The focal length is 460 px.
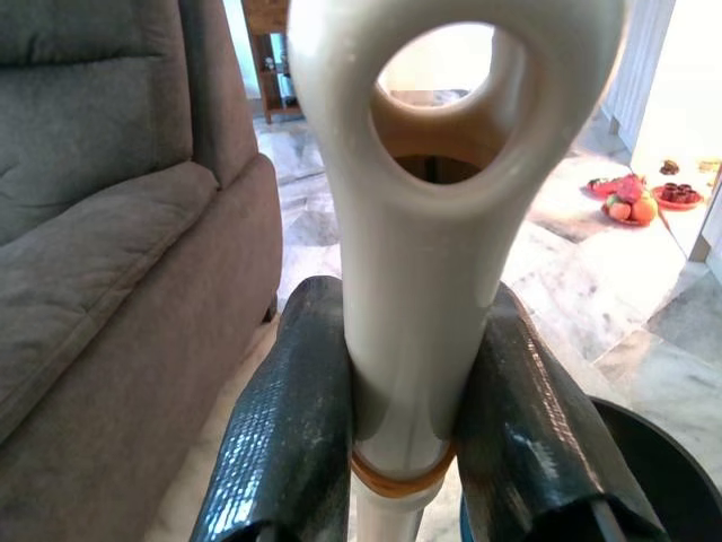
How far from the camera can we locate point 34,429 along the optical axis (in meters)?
0.473

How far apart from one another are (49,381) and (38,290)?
4.48 inches

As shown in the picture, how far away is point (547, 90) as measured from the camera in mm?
78

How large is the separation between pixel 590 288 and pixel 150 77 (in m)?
1.150

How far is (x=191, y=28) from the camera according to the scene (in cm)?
82.8

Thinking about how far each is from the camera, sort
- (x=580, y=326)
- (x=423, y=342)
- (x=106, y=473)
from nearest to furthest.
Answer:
(x=423, y=342)
(x=106, y=473)
(x=580, y=326)

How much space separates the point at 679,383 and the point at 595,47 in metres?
1.141

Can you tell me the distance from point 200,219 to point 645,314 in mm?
1077

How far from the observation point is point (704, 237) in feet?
4.103

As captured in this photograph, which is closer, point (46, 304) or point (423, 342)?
point (423, 342)

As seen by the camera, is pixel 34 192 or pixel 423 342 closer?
pixel 423 342

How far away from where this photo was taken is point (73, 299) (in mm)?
543

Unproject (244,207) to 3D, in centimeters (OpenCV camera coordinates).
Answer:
(-24.3, -12.5, 92.0)

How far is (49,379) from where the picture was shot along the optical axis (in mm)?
488

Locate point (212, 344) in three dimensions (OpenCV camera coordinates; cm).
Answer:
(-27.9, 13.6, 83.8)

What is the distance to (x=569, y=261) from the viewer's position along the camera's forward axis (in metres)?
1.357

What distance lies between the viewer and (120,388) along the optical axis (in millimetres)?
595

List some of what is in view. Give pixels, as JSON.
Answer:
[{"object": "brush", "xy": [433, 248]}]
